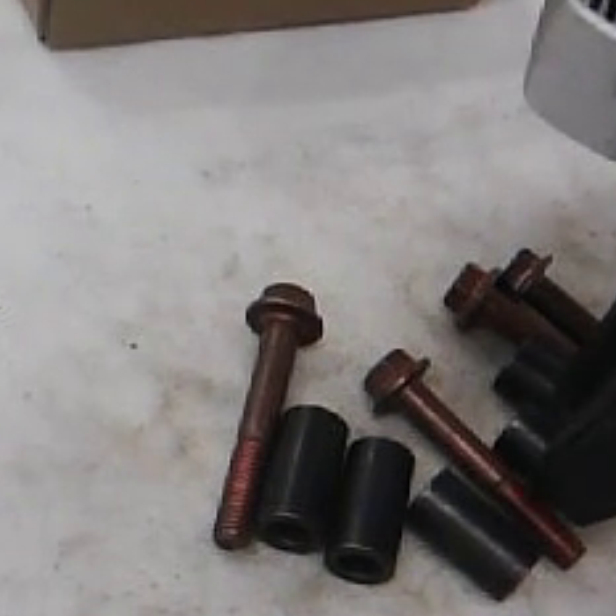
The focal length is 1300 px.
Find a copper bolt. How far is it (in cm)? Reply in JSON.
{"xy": [395, 387], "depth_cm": 34.1}
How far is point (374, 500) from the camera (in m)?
0.320
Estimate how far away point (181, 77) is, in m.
0.387
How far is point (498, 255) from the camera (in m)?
0.396
